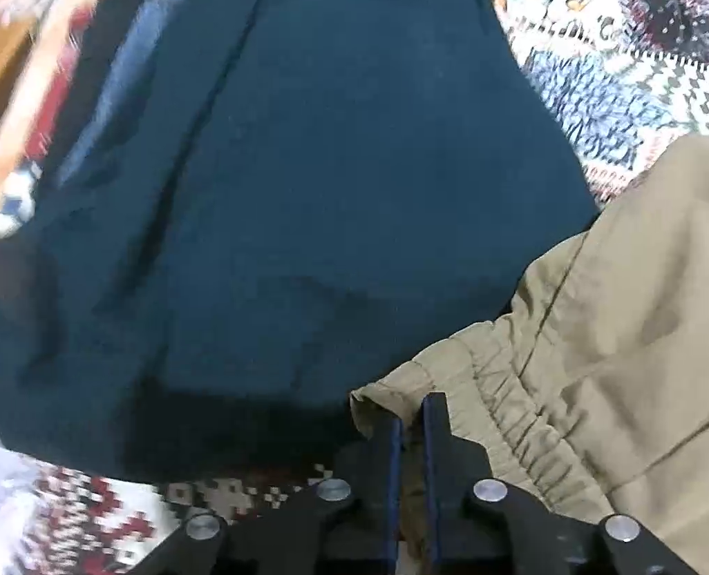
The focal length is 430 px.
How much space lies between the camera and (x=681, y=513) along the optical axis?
8.4cm

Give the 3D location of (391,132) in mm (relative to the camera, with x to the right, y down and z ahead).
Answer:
(14, -62, 162)

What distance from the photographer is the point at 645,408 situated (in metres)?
0.103

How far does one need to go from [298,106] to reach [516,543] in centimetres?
15.6

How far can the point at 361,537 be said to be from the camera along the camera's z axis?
6.7 centimetres

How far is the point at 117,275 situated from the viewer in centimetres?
11.9

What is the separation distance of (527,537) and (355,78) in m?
0.172

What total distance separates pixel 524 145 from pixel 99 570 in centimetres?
25.8

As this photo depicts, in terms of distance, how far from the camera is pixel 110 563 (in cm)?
12.1

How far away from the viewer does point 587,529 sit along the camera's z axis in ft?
0.201

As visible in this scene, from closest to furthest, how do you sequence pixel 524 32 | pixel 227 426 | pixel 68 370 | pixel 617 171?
pixel 68 370 < pixel 227 426 < pixel 617 171 < pixel 524 32

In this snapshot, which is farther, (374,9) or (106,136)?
(374,9)

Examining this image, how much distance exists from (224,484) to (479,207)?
15.3 centimetres

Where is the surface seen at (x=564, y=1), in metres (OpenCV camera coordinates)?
(0.184, -0.272, 0.294)

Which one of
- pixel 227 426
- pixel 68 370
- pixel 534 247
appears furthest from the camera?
pixel 534 247

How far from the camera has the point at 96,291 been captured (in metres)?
0.115

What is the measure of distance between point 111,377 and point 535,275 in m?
0.145

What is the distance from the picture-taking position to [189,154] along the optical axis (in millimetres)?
137

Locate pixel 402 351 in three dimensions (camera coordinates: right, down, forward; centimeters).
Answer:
(1.6, 2.1, 14.0)

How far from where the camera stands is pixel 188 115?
5.51 inches

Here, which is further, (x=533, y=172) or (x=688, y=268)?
(x=533, y=172)

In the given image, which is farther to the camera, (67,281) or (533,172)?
(533,172)

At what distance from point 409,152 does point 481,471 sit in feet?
0.402
